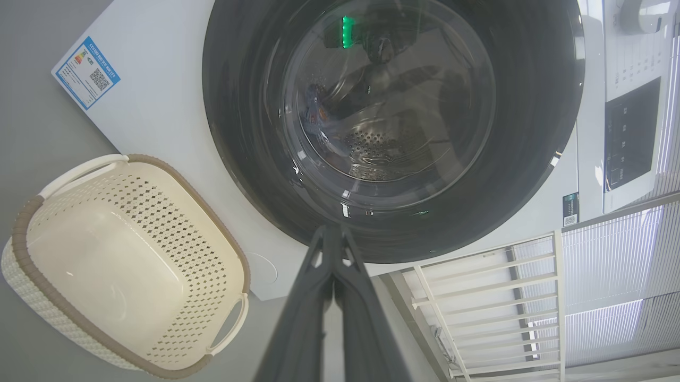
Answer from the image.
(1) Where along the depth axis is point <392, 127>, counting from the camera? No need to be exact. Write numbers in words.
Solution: Forty centimetres
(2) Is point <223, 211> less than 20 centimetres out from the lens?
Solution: No
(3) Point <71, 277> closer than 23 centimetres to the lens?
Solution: No
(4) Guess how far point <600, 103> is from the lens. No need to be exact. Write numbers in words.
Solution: Thirty-two centimetres
